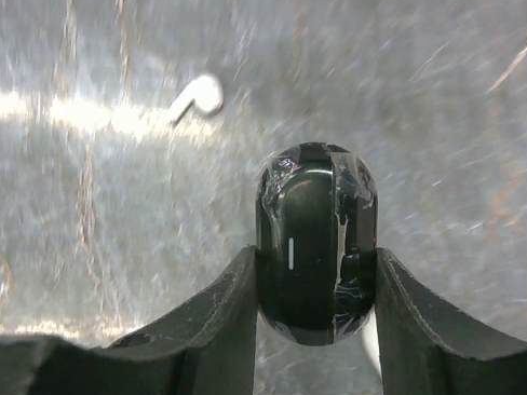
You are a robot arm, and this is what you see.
- i wonder if the glossy black rounded charging case located at <314, 250> is wider than 0.09 metres
- no
- Whats the length of the glossy black rounded charging case located at <314, 250>
- about 0.066 metres
- How far away from the viewer does the glossy black rounded charging case located at <314, 250> sit?
- about 0.127 metres
- farther from camera: the small white stemmed earbud located at <199, 99> or the grey desk located at <468, 105>?
- the grey desk
